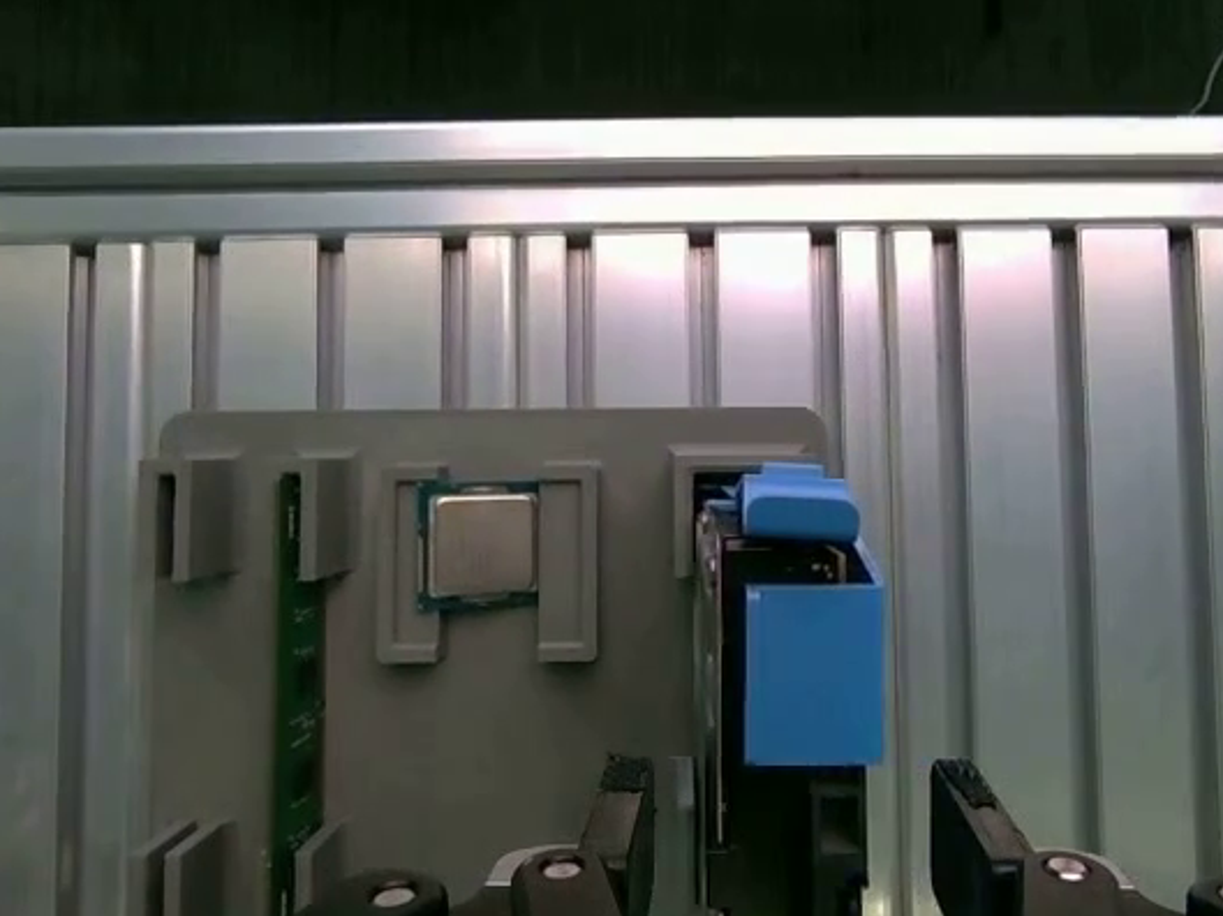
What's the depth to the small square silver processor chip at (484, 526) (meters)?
Approx. 0.267 m.
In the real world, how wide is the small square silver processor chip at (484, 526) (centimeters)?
Approx. 3.1 cm.
